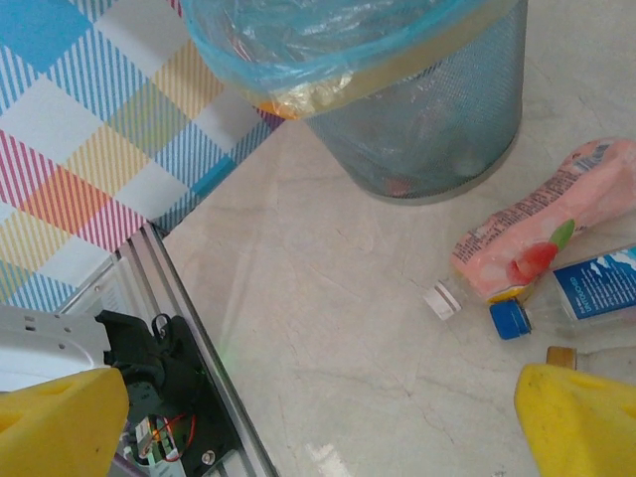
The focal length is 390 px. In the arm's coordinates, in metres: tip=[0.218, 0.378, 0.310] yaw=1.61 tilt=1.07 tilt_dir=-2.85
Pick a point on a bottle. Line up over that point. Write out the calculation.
Bottle: pixel (586, 293)
Where the gripper would land: (467, 451)
Offset right in the picture: about 0.110 m
Offset up in the picture: about 0.095 m
Picture right, in the arm's axes = (cos(yaw), sin(yaw)) = (cos(1.61), sin(1.61)) = (-0.039, 0.999)
Picture up, in the arm's axes = (-sin(yaw), cos(yaw)) = (-0.999, -0.039)
Move = offset right * picture right + offset up * picture up = 0.110 * (-0.039, 0.999) + 0.095 * (-0.999, -0.039) = (-0.099, 0.106) m
Goal = tip + move = (0.218, 0.378) + (-0.099, 0.106) = (0.119, 0.484) m
Length of the move = sqrt((-0.099)^2 + 0.106^2) = 0.145 m
Lined up before the move (within 0.02 m)? 0.145 >= 0.02, so no
